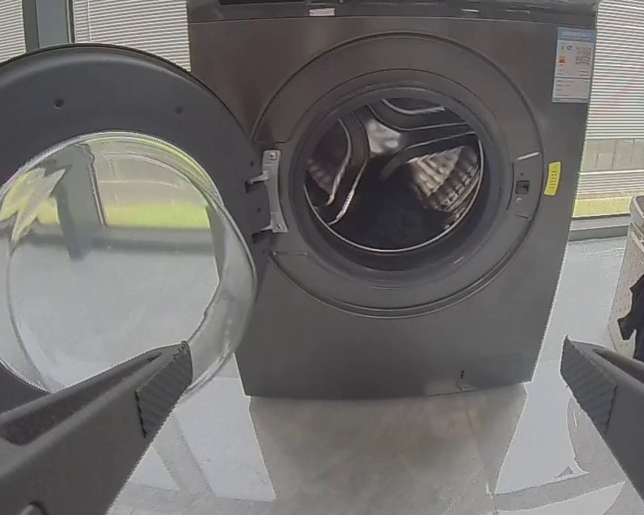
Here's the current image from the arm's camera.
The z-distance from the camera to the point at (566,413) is 0.72 metres.
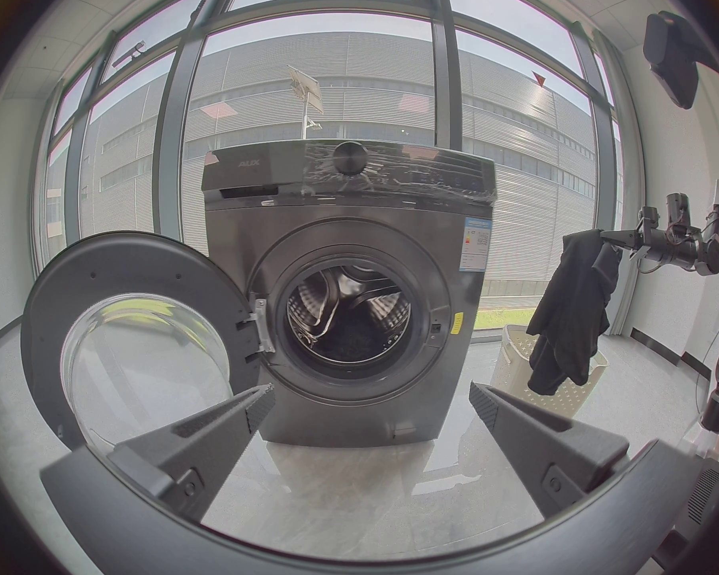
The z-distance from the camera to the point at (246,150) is 0.31 metres.
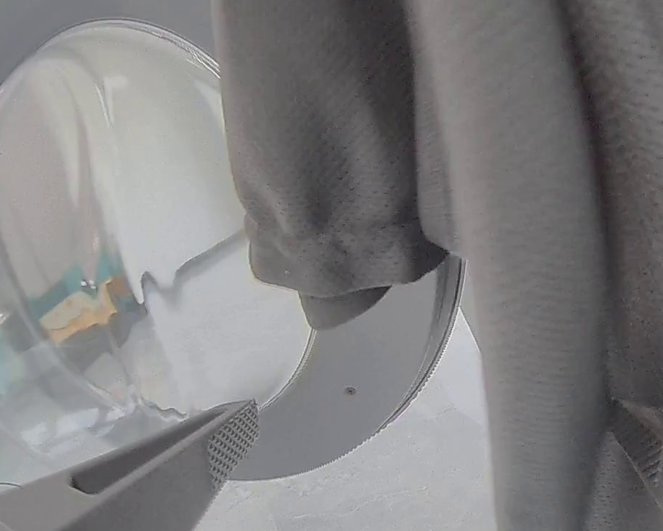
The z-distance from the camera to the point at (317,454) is 0.29 metres.
